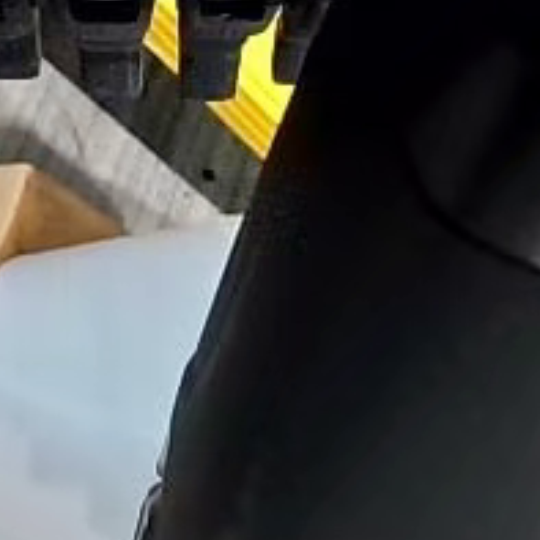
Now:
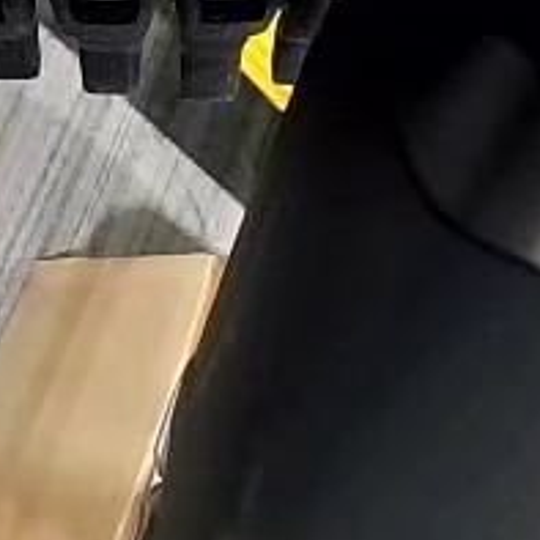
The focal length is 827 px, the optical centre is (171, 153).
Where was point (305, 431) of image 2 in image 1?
on the gripper
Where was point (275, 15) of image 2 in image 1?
on the gripper
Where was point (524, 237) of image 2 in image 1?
on the gripper
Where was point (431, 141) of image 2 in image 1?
on the gripper
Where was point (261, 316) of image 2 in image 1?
on the gripper
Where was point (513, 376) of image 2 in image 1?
on the gripper
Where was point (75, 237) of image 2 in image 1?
out of view
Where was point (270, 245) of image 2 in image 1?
on the gripper
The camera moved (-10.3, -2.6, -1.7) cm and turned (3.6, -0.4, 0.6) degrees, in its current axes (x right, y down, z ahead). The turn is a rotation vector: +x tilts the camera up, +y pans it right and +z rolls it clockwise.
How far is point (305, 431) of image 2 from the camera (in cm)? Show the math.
In image 1: it moves with the camera, so can't triangulate
Depth ≈ 7.5 cm
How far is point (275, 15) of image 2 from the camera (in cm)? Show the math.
In image 1: it moves with the camera, so can't triangulate
Depth ≈ 14.2 cm
